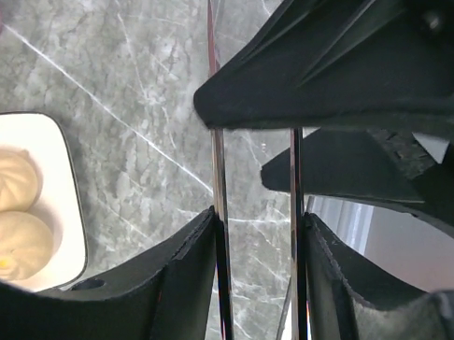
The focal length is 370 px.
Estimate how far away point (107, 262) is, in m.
0.354
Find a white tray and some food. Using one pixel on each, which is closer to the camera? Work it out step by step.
White tray: pixel (32, 132), depth ≈ 32.1 cm
Food: pixel (7, 177), depth ≈ 29.1 cm
Compare the depths: 29.1 < 32.1
Closer to the camera: food
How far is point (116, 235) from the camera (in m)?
0.359
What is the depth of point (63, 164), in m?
0.327
